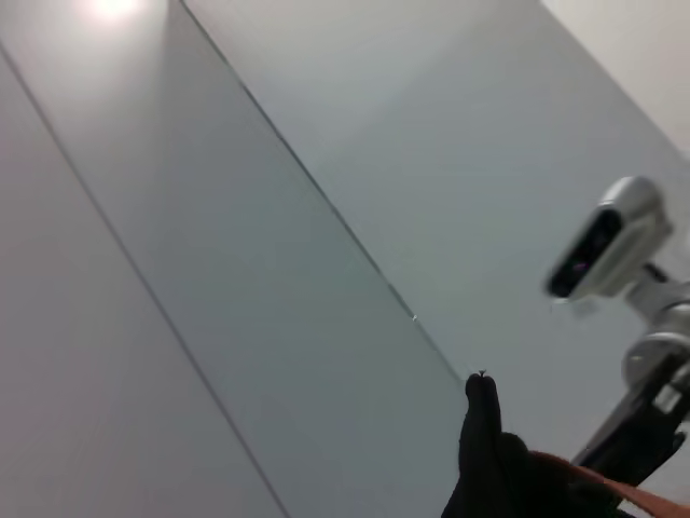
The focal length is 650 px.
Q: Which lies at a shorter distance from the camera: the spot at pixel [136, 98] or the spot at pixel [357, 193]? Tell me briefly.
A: The spot at pixel [136, 98], by the look of it.
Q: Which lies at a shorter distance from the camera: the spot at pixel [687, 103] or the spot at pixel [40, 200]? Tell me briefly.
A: The spot at pixel [40, 200], by the look of it.
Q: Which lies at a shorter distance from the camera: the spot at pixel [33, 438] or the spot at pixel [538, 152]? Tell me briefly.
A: The spot at pixel [33, 438], by the look of it.
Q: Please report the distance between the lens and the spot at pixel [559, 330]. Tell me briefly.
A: 0.855 meters from the camera.
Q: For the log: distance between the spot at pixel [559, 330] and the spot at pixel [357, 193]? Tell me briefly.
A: Just about 0.342 meters.
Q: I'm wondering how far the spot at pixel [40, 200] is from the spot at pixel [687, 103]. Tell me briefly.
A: About 0.733 meters, straight-line.
